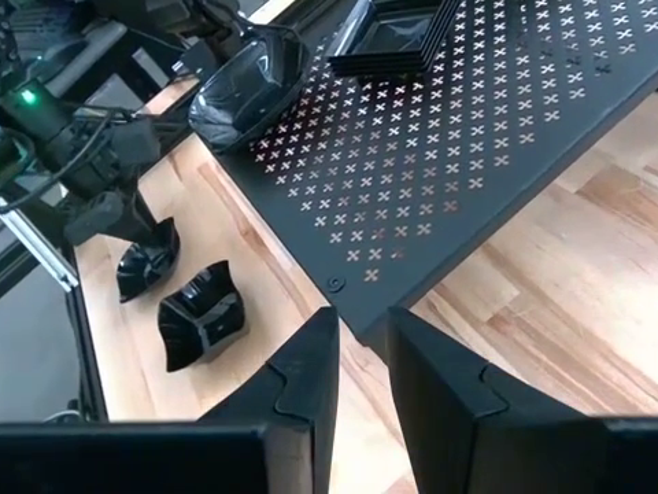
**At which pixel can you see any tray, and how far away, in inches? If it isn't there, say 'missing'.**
(522, 124), 8.3 inches

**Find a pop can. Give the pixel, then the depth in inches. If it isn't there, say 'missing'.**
missing

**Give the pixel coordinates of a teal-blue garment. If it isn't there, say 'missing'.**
missing

